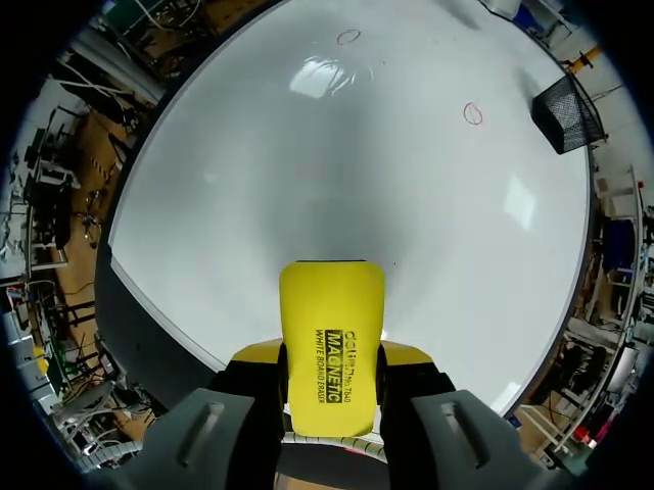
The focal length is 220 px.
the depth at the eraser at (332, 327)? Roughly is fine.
About 88 mm.
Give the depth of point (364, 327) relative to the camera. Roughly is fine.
About 89 mm.
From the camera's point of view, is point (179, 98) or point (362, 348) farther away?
Point (179, 98).
